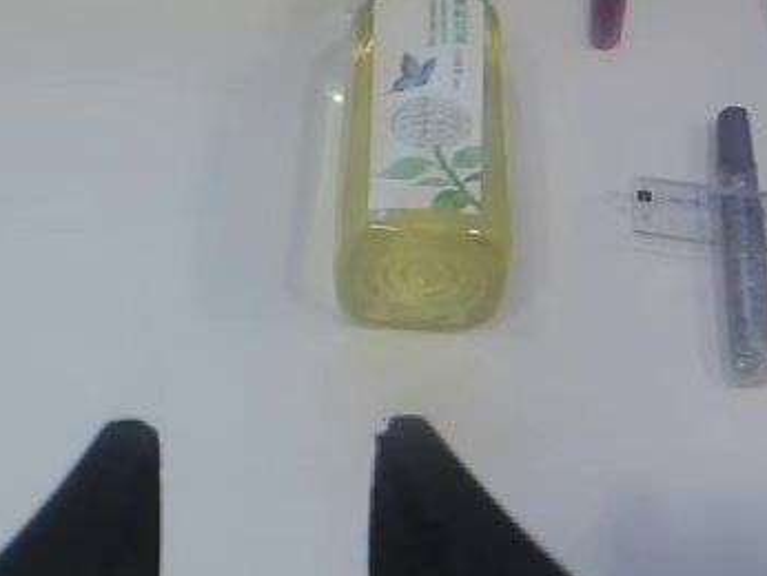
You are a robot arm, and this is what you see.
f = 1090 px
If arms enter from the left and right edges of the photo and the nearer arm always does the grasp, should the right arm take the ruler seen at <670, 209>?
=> yes
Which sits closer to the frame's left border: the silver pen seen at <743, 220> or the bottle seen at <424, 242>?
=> the bottle
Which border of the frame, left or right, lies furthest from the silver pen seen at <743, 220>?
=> left
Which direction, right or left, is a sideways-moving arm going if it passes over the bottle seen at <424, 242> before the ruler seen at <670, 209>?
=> right
